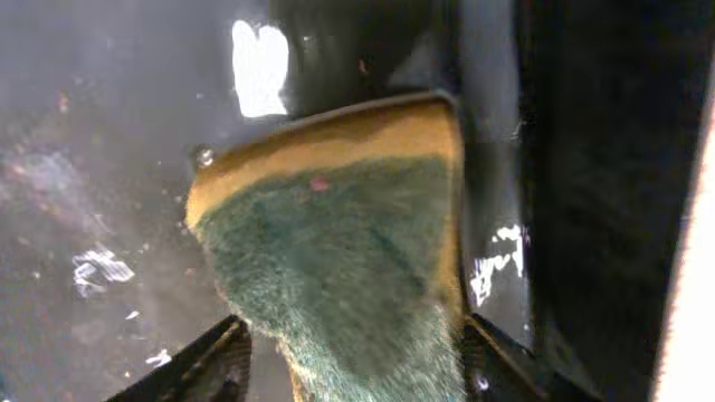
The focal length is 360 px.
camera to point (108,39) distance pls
Roughly 77 millimeters.
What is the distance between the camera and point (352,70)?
Roughly 80 millimeters.
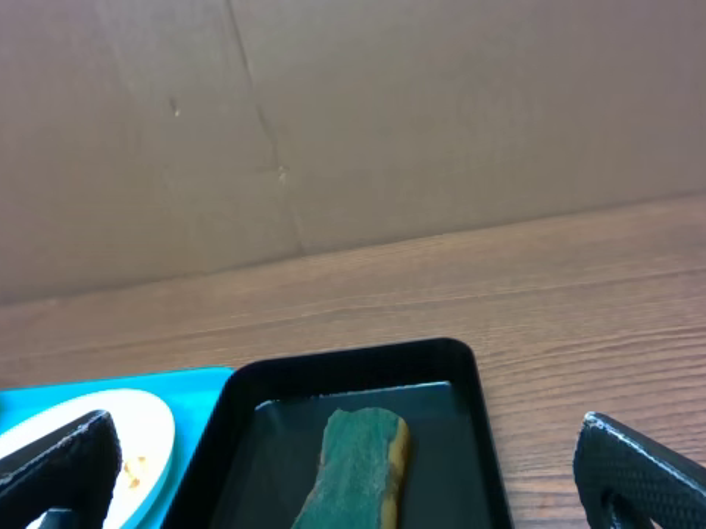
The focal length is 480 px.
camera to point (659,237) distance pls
Roughly 504 millimeters.
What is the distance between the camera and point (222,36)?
Roughly 528 millimeters.
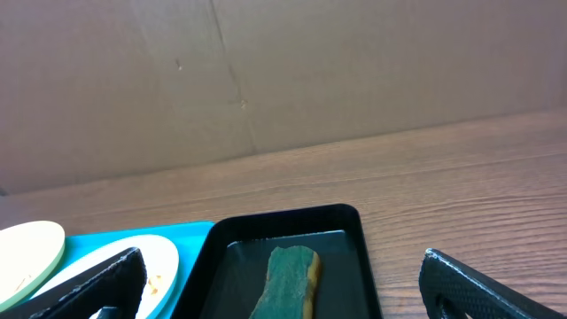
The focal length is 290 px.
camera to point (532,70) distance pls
Roughly 521 millimeters.
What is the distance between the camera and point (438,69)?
Roughly 536 millimeters.
